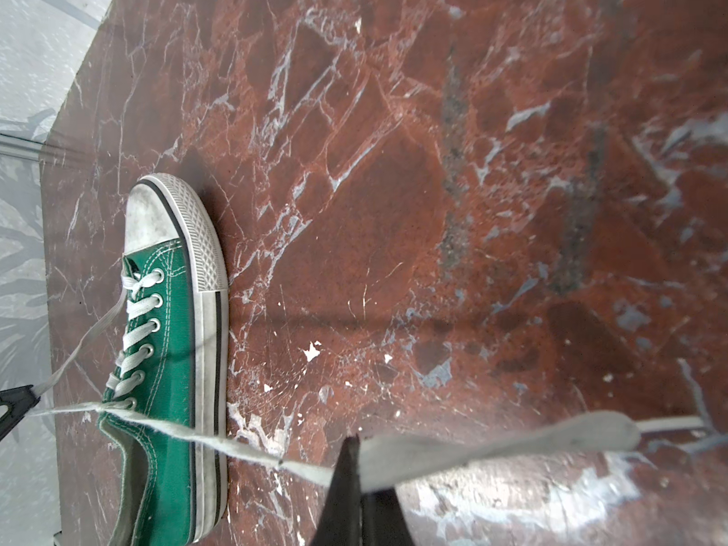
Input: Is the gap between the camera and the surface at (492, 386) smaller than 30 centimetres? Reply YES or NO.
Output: YES
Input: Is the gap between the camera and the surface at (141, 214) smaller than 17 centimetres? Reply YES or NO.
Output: NO
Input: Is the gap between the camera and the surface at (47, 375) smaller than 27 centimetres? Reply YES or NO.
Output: NO
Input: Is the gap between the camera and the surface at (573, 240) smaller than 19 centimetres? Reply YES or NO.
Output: YES
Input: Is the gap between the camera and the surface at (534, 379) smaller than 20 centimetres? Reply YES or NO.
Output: YES
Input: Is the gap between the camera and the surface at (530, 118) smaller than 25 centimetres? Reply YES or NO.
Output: YES
